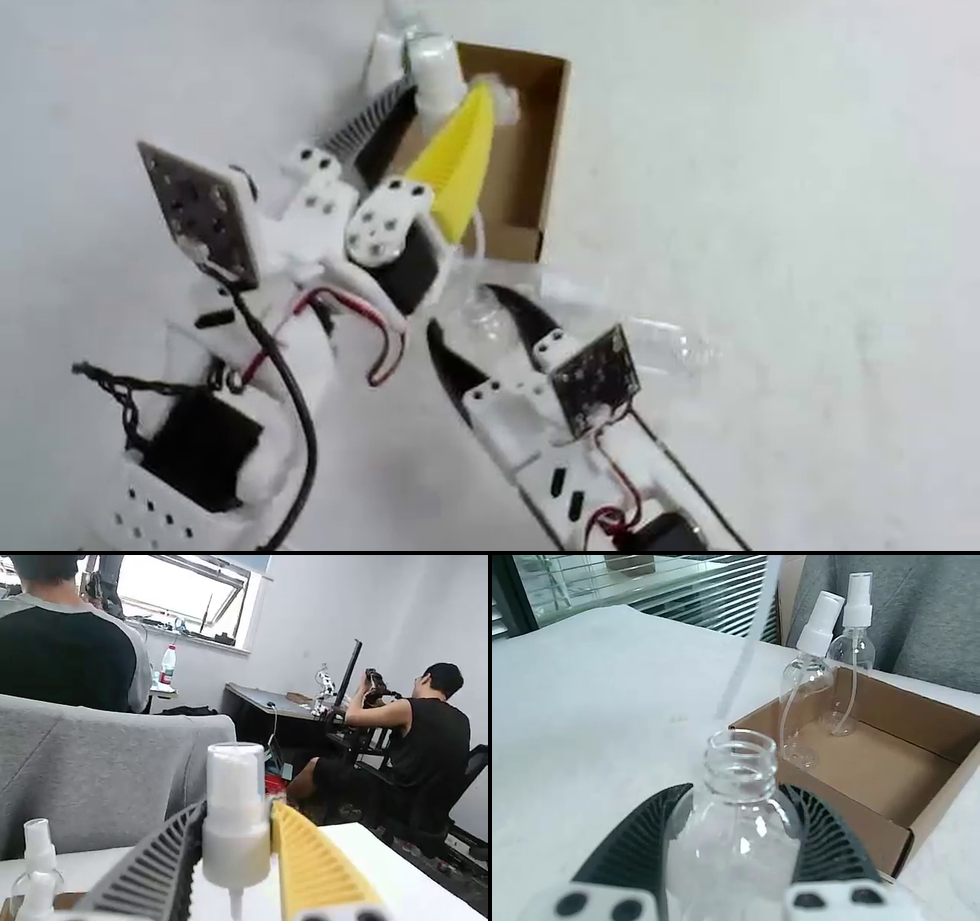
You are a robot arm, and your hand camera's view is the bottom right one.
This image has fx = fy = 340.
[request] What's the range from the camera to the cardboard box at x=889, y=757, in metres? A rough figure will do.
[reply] It's roughly 0.34 metres from the lens.
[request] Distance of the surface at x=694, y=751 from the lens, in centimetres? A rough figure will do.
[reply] The surface at x=694, y=751 sits about 36 centimetres away.
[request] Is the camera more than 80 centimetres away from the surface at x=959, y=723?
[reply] no
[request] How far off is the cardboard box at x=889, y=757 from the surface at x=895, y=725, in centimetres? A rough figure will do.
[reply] That's roughly 4 centimetres.
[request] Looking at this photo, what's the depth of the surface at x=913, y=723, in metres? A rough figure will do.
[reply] About 0.35 metres from the camera.
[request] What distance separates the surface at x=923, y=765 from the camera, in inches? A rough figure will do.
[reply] About 13 inches.
